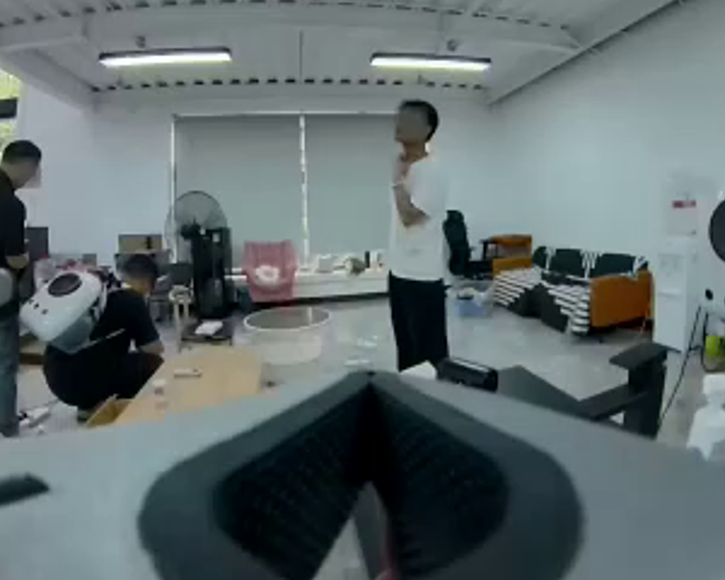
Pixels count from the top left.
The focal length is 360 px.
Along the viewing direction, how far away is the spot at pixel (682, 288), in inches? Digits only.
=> 85.2
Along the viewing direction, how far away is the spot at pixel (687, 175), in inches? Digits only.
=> 83.3
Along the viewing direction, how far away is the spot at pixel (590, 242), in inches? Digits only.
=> 132.1
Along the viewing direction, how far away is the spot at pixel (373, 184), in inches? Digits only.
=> 184.2
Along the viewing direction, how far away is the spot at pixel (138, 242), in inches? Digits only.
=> 160.7
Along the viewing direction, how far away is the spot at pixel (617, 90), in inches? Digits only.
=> 100.8
